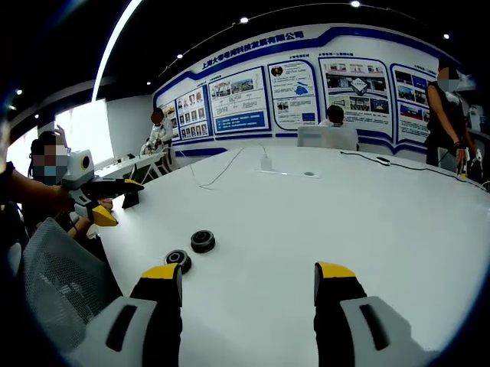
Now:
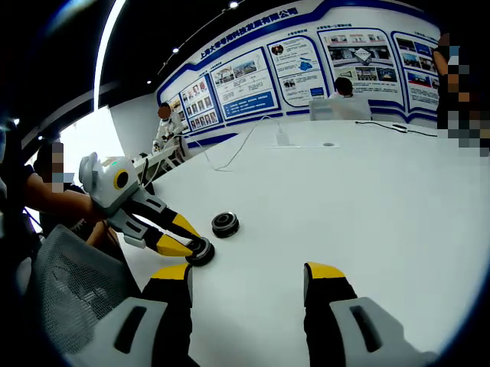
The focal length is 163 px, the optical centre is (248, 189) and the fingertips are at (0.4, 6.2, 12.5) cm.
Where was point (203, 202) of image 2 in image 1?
[184, 216]
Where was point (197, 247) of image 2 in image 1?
[175, 258]
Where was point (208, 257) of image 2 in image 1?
[186, 269]
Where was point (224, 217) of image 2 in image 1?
[202, 234]
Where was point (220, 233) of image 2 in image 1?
[197, 248]
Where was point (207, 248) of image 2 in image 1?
[185, 261]
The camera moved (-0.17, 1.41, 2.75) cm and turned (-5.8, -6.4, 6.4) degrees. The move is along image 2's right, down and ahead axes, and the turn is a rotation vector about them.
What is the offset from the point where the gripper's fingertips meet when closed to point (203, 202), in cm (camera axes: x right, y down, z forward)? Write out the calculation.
Same point in image 1: (184, 216)
Lens distortion: small
Without the rotation = (184, 216) rotated by (5.8, 6.4, -6.4) degrees = (207, 204)
Parallax in x = 207 - 203 = 4 px, too small to triangulate
Depth by eye ≈ 36.3 cm
Right of the camera ≈ -10.4 cm
Down from the camera ≈ 3.0 cm
Offset = (right, down, depth) - fingertips = (-10.4, 3.0, 36.3) - (0.4, 6.2, 12.5) = (-10.8, -3.2, 23.8) cm
Between the fingers? no
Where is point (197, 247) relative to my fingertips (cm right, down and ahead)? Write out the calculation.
Same point in image 1: (175, 258)
Lens distortion: too large to triangulate
Depth by eye ≈ 20.4 cm
Right of the camera ≈ -7.0 cm
Down from the camera ≈ 7.9 cm
Offset = (right, down, depth) - fingertips = (-7.0, 7.9, 20.4) - (0.4, 6.2, 12.5) = (-7.4, 1.7, 7.9) cm
Between the fingers? no
